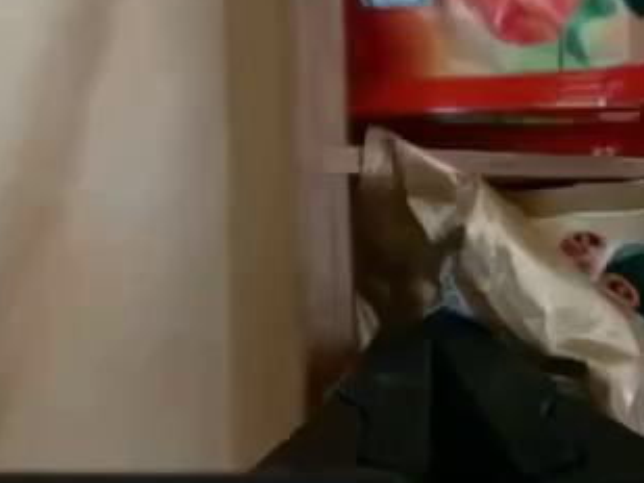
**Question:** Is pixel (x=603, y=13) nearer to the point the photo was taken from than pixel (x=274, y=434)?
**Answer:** yes

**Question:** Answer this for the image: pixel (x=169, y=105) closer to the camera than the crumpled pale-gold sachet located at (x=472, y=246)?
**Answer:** no

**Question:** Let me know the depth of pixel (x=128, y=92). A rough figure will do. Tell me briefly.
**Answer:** 13 cm or so.

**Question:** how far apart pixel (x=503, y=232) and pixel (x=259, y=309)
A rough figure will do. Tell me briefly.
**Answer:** Best guess: 6 cm.

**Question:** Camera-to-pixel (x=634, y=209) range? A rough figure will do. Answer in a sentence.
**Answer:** It's 10 cm away.

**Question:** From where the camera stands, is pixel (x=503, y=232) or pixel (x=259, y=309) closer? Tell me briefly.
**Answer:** Pixel (x=503, y=232), by the look of it.

